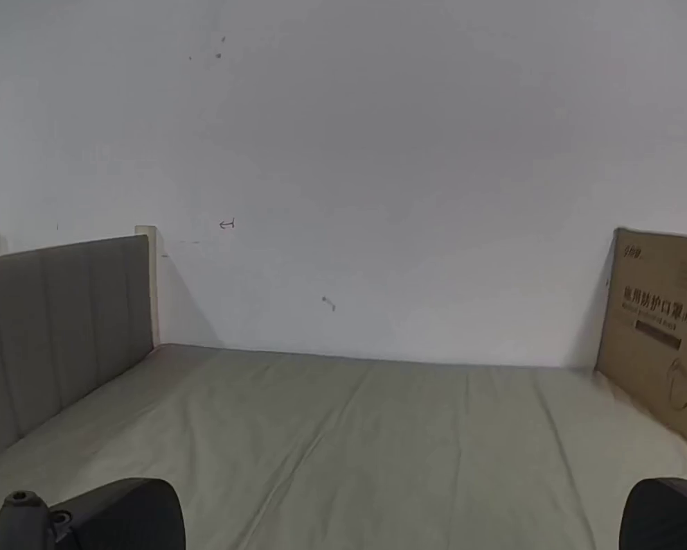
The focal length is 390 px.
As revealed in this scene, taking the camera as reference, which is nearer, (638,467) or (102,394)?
(638,467)

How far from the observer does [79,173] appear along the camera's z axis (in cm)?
122.4

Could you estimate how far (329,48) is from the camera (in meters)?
1.10

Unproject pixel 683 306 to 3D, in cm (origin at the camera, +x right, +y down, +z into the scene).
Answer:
(85.7, 7.0, 74.5)

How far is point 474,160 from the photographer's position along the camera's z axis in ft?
3.63

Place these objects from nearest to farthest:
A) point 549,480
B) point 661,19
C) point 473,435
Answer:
point 549,480
point 473,435
point 661,19

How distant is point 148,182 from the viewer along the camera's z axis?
3.956 ft

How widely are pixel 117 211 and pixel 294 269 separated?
0.67m

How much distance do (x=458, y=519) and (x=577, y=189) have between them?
1.05m

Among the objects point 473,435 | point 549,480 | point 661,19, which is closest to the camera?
point 549,480

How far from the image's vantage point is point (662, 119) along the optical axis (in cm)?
100.3

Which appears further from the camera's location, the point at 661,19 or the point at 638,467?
the point at 661,19

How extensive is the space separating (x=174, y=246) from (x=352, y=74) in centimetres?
77.1

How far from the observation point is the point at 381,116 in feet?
3.66

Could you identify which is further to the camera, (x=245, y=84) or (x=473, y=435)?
(x=245, y=84)

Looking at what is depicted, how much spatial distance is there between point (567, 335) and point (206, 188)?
126.9 cm

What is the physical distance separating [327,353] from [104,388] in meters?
0.68

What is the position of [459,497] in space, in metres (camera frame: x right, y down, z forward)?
(0.179, 0.361, 0.550)

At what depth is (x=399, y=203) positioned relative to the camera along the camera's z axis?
1.15 metres

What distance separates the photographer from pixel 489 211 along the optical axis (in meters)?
1.13

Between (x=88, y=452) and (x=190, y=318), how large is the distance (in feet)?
2.24

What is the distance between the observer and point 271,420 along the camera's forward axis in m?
0.80

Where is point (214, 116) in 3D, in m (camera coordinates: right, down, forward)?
(-0.418, -0.498, 1.158)
